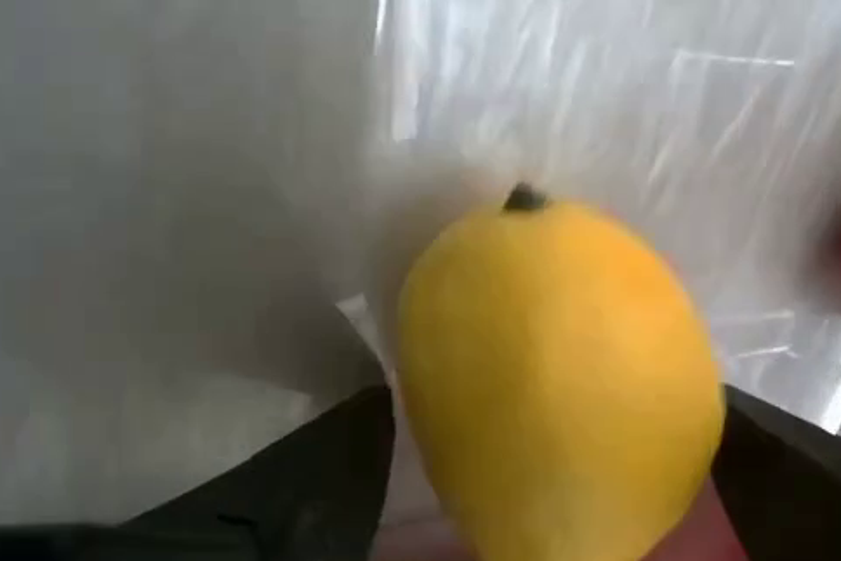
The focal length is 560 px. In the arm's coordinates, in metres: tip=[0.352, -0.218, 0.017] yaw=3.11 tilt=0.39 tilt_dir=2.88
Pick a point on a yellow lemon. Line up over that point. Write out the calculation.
Yellow lemon: at (560, 382)
Spot straight below the gripper: (547, 412)
Gap right in the image ≈ -0.012 m (as if seen from straight overhead; perspective puts the point's pixel right of the landing spot)
Gap up in the image ≈ 0.025 m
Image right, in the arm's axes = (cos(yaw), sin(yaw)) = (cos(3.11), sin(3.11)) = (-1.000, 0.032)
Image up, in the arm's axes = (-sin(yaw), cos(yaw)) = (-0.032, -1.000)
Move = gap right · image right + gap up · image up = -0.012 · (-1.000, 0.032) + 0.025 · (-0.032, -1.000) = (0.011, -0.025) m
Goal = tip + move = (0.352, -0.218) + (0.011, -0.025) = (0.363, -0.243) m
Distance to move = √(0.011² + (-0.025)²) = 0.027 m
Already lined up (within 0.02 m)? 0.027 ≥ 0.02, so no
